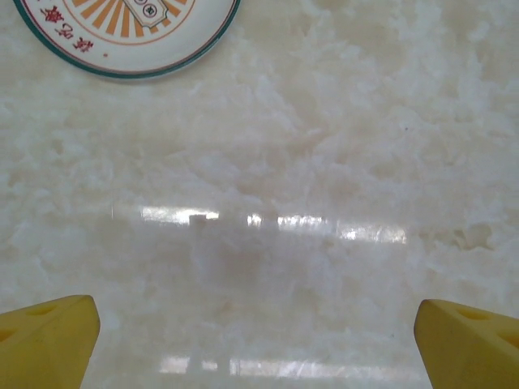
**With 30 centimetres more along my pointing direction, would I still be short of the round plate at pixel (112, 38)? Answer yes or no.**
No.

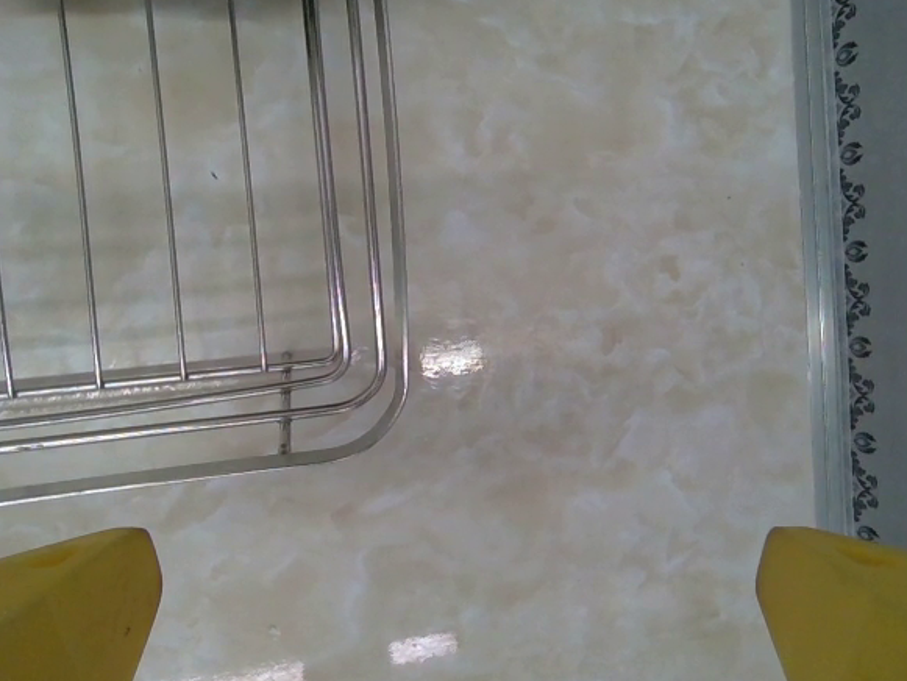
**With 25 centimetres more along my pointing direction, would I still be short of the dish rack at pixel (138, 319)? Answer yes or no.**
No.

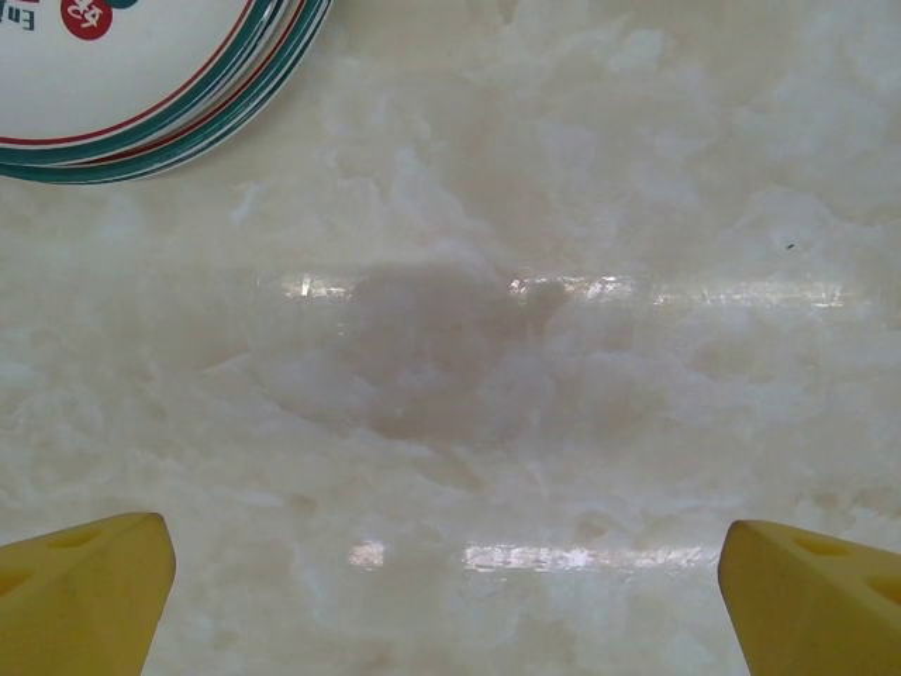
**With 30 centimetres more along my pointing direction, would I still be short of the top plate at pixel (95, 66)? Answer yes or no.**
No.

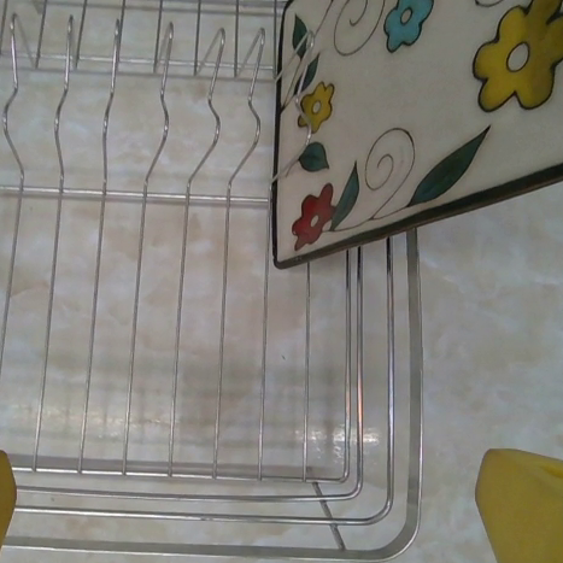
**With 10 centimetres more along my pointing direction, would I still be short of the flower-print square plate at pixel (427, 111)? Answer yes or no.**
Yes.

